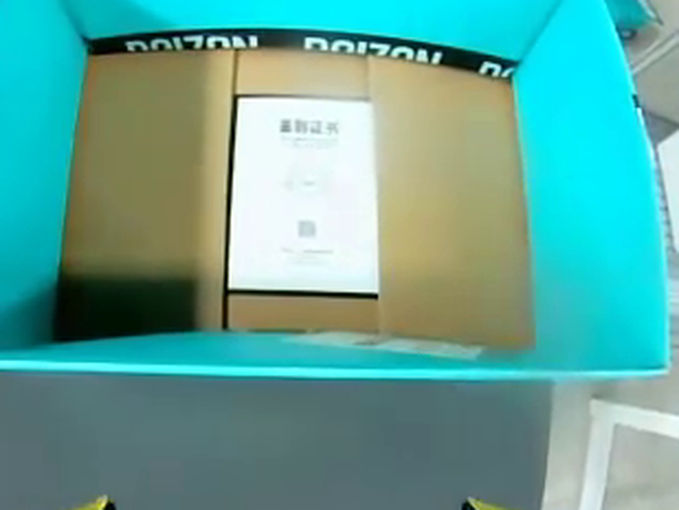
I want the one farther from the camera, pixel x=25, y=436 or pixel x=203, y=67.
I'd go with pixel x=203, y=67.
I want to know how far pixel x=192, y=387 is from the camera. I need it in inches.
It's about 12.9 inches away.
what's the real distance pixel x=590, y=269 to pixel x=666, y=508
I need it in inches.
They're about 24.1 inches apart.
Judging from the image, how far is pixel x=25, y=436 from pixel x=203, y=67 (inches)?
Estimated: 13.9 inches.
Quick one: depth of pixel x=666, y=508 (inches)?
The depth is 21.8 inches.
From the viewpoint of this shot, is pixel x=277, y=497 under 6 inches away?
no
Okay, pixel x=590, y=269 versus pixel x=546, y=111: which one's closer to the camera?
Pixel x=590, y=269, it seems.
